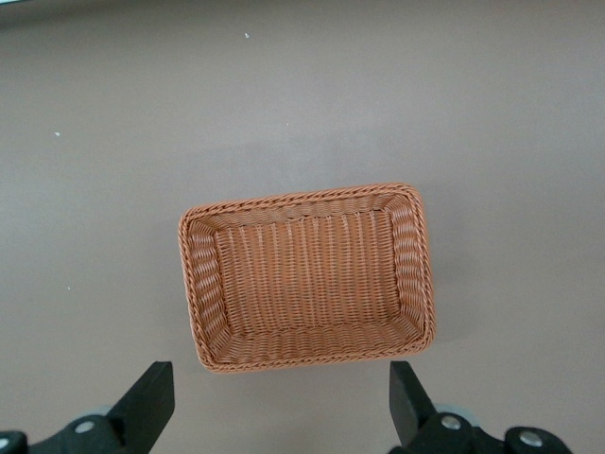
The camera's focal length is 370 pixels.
How wide is the brown basket from the gripper's point of view?
1) 9.4 in 2) 4.7 in

1

the depth at the brown basket?
1) 22.5 in 2) 15.2 in

1

